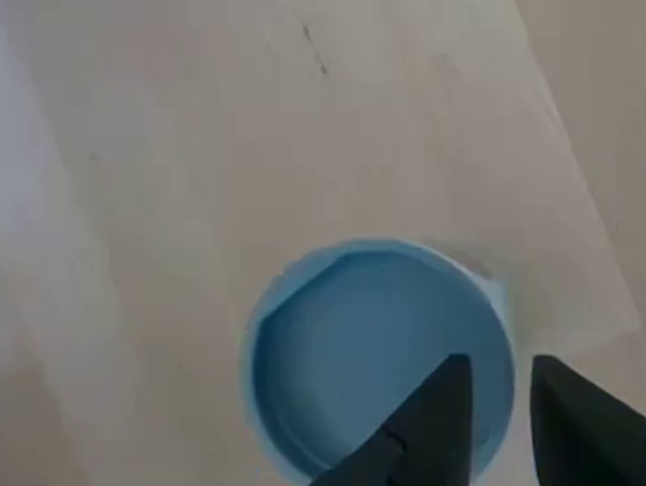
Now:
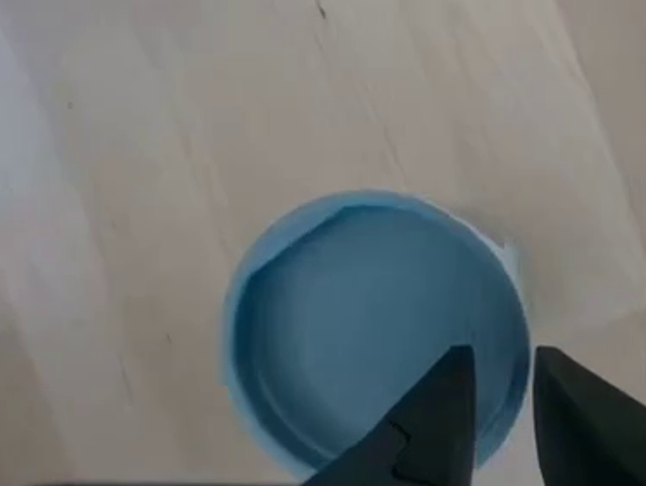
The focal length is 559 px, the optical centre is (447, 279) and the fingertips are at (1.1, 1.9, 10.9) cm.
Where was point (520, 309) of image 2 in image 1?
[507, 339]
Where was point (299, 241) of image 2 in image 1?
[307, 285]
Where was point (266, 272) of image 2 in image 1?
[279, 315]
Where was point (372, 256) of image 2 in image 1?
[375, 295]
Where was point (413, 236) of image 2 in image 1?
[409, 277]
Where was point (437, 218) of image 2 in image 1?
[431, 261]
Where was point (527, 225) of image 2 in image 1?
[514, 255]
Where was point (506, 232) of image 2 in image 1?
[494, 264]
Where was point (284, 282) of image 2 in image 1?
[295, 323]
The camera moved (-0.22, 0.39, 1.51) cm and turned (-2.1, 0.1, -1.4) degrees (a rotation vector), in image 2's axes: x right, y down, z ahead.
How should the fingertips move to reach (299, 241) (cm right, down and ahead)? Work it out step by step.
In image 1: (307, 285)
Lens distortion: small
With the camera's turn undone = (307, 285) rotated by (2.1, -0.1, 1.4) degrees = (306, 261)
Disparity in y = 261 - 241 = 20 px
Pixels from centre = 261 - 279 = -18 px
Depth = (focal length · move down - pixels from centre · move ahead) / disparity = (559 · 0.39 - (-18) · 1.51) / 20 = (218.01 - (-27.18)) / 20 = 245.19 / 20 = 12.3 cm
Right of the camera = (x - centre x) · depth / focal length = (299 - 447) · 12.3 / 559 = -3.3 cm
Down from the camera = (y - centre y) · depth / focal length = (241 - 279) · 12.3 / 559 = -0.8 cm
From the fingertips = (right, down, depth) - fingertips = (-3.3, -0.8, 12.3) - (1.1, 1.9, 10.9) = (-4.4, -2.7, 1.4) cm
Is that point where the fingertips would close? no
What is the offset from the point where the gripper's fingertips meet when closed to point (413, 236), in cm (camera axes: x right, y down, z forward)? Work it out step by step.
In image 1: (409, 277)
Lens distortion: small
With the camera's turn undone = (409, 277) rotated by (2.1, -0.1, 1.4) degrees = (408, 256)
Disparity in y = 256 - 236 = 20 px
Pixels from centre = 256 - 279 = -23 px
Depth = (focal length · move down - pixels from centre · move ahead) / disparity = (559 · 0.39 - (-23) · 1.51) / 20 = (218.01 - (-34.73)) / 20 = 252.74 / 20 = 12.6 cm
Right of the camera = (x - centre x) · depth / focal length = (413 - 447) · 12.6 / 559 = -0.8 cm
Down from the camera = (y - centre y) · depth / focal length = (236 - 279) · 12.6 / 559 = -1.0 cm
From the fingertips = (right, down, depth) - fingertips = (-0.8, -1.0, 12.6) - (1.1, 1.9, 10.9) = (-1.9, -2.9, 1.7) cm
Is that point where the fingertips would close? no
